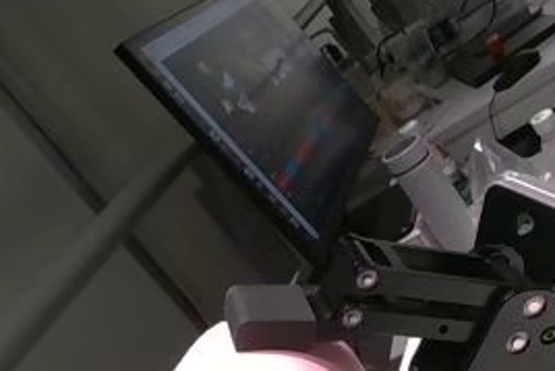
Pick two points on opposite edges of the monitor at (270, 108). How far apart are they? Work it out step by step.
True size ≈ 37.5 cm
Opposite edges: (180, 12), (349, 191)
Size in the image = √((349 − 180)² + (191 − 12)²) = 246 px
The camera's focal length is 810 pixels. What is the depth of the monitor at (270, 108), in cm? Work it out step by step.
Distance = focal length × true size / size in the image = 810 × 37.5 / 246 = 123.5 cm
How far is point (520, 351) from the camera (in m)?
0.19
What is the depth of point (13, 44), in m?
1.41
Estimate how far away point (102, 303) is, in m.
1.31
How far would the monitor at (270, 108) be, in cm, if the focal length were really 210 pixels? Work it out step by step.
Distance = focal length × true size / size in the image = 210 × 37.5 / 246 = 32.0 cm
